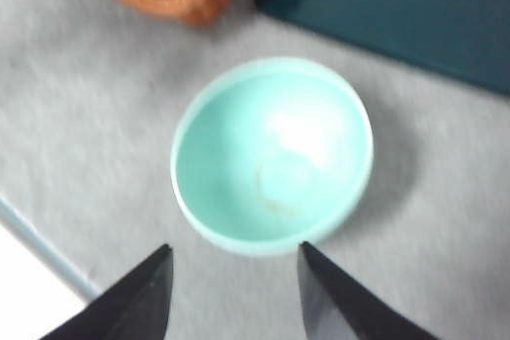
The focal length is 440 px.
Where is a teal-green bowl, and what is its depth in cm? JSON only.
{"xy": [272, 154], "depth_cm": 31.6}
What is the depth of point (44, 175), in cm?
38.1
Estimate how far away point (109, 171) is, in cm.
35.9
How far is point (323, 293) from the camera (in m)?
0.094
